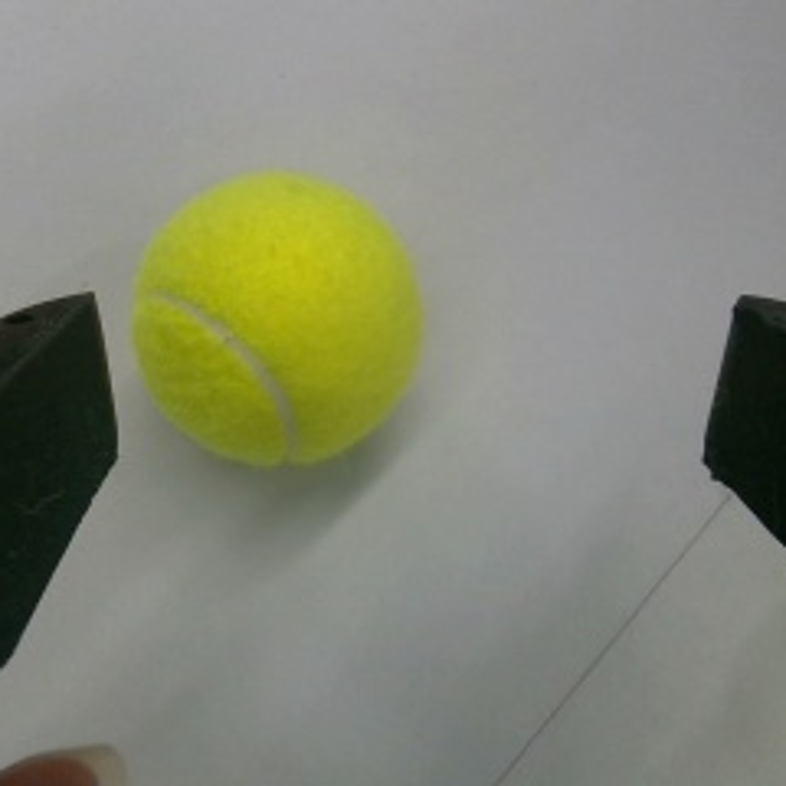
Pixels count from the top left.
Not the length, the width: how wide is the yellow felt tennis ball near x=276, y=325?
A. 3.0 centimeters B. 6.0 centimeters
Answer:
B
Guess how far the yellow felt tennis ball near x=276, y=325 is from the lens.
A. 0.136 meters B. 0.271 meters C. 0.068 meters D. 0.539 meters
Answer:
A
